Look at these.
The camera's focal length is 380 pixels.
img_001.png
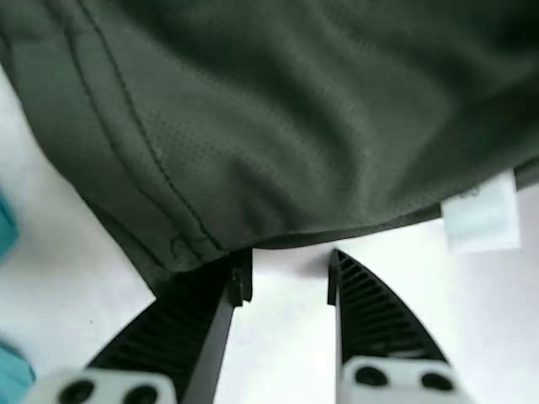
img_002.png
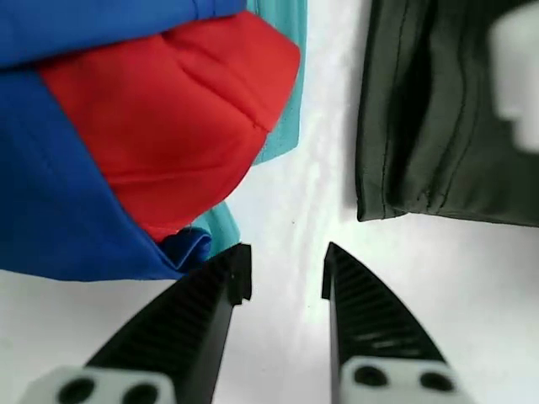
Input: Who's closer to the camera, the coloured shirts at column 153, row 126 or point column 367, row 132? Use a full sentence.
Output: Between the coloured shirts at column 153, row 126 and point column 367, row 132, the one more in the foreground is the coloured shirts at column 153, row 126.
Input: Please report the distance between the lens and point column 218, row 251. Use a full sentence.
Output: The range from the camera to point column 218, row 251 is 17.5 centimetres.
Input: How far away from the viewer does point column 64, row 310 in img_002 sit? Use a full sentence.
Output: Point column 64, row 310 in img_002 has a depth from the camera of 20.5 centimetres.
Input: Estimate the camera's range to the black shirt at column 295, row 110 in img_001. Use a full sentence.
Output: Relative to the camera, the black shirt at column 295, row 110 in img_001 sits at a depth of 10.0 centimetres.
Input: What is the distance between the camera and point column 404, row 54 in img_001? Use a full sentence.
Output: The depth of point column 404, row 54 in img_001 is 10.0 centimetres.
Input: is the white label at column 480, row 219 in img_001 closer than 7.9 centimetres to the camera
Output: nope
